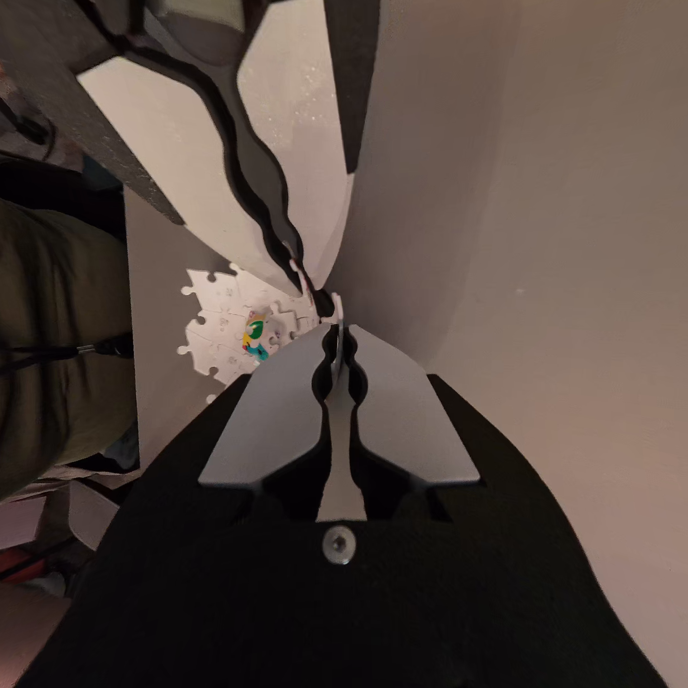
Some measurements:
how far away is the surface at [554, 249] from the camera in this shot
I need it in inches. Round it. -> 6 in.
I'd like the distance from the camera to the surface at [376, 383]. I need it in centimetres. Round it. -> 9 cm.
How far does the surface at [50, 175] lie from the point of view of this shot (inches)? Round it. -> 18 in.
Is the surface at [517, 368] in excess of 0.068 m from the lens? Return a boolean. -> True
